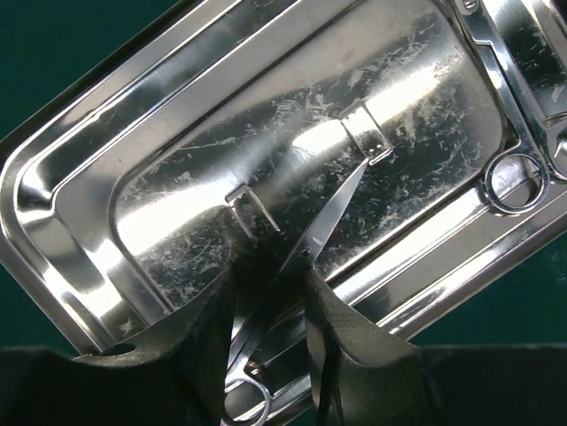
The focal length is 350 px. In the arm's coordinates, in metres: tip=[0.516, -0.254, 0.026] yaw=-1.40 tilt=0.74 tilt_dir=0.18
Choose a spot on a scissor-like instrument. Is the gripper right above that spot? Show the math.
Scissor-like instrument: at (307, 248)
Spot straight below the gripper: (270, 271)
Offset right in the image ≈ 0.016 m
Offset up in the image ≈ 0.009 m
Image right, in the arm's axes = (cos(yaw), sin(yaw)) = (cos(-1.40), sin(-1.40)) = (0.170, -0.985)
Image up, in the arm's axes = (-sin(yaw), cos(yaw)) = (0.985, 0.170)
Move = offset right × image right + offset up × image up = 0.016 × (0.170, -0.985) + 0.009 × (0.985, 0.170) = (0.012, -0.014) m
New position = tip + move = (0.516, -0.254) + (0.012, -0.014) = (0.528, -0.268) m
Distance to move = √(0.012² + (-0.014)²) = 0.018 m
Lined up (within 0.02 m)? 0.018 < 0.02, so yes
